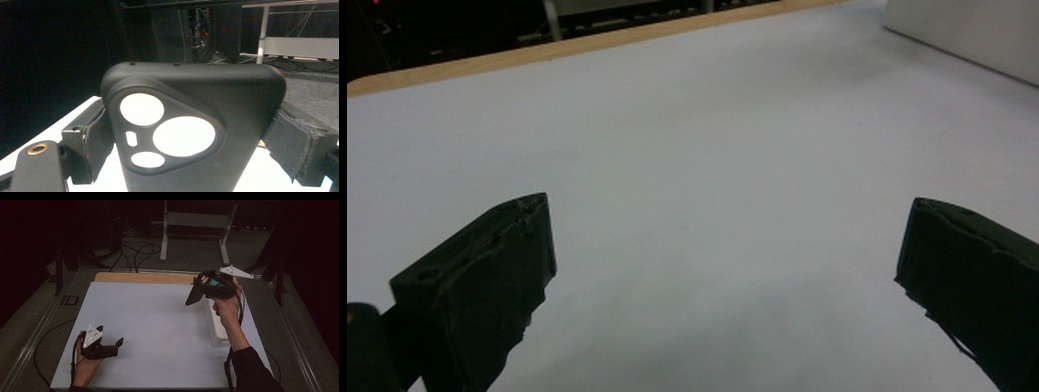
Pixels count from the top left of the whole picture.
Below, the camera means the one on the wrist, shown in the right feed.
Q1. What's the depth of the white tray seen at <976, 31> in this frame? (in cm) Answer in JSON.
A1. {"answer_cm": 34.4}

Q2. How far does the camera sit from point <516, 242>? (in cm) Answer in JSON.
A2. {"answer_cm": 7.4}

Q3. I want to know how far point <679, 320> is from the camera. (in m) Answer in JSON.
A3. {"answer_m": 0.166}

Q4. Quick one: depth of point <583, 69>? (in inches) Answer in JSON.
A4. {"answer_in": 13.6}

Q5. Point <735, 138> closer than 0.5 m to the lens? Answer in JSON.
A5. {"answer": true}

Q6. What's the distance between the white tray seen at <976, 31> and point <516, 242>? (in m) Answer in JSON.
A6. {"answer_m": 0.448}

